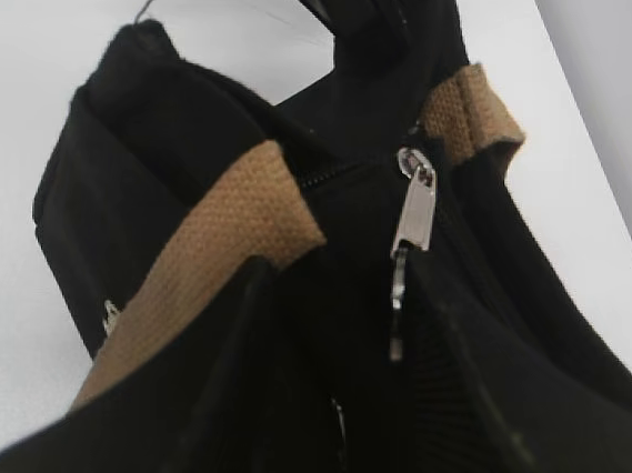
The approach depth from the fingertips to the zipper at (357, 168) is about 0.010 metres.
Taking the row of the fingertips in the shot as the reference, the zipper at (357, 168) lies above it.
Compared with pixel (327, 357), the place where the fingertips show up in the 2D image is higher.
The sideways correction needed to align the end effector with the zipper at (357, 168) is 0.003 metres to the right.
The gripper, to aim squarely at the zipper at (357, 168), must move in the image up.
